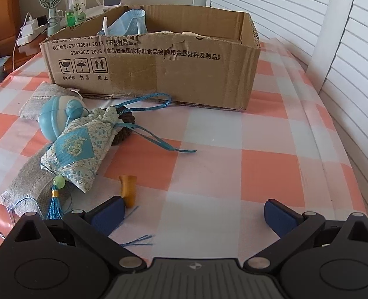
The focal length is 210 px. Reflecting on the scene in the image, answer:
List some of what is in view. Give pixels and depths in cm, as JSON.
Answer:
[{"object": "blue face mask", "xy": [128, 23], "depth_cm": 22.0}, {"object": "blue embroidered sachet", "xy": [78, 150], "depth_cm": 14.5}, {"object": "cardboard box", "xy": [156, 71], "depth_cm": 21.0}]

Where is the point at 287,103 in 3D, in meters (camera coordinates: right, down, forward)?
(0.133, -0.060, 0.253)

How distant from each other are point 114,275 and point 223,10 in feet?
1.424

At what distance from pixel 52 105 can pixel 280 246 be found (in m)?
0.196

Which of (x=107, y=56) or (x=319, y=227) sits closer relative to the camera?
(x=319, y=227)

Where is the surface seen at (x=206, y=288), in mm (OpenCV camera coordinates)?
(5, 35, 47)

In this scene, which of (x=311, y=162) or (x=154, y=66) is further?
(x=154, y=66)

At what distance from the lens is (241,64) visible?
18.8cm

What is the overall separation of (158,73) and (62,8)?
84.3 cm

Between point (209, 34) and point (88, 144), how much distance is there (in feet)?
1.149

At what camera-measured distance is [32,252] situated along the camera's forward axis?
0.052 m

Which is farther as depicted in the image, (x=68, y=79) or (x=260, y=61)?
(x=260, y=61)

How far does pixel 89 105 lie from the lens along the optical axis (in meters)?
0.238

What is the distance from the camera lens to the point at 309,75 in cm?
34.7

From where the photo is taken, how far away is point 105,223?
4.12 inches

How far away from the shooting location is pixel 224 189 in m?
0.166

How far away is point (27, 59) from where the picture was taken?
1.669 ft

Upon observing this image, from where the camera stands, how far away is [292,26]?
404 mm
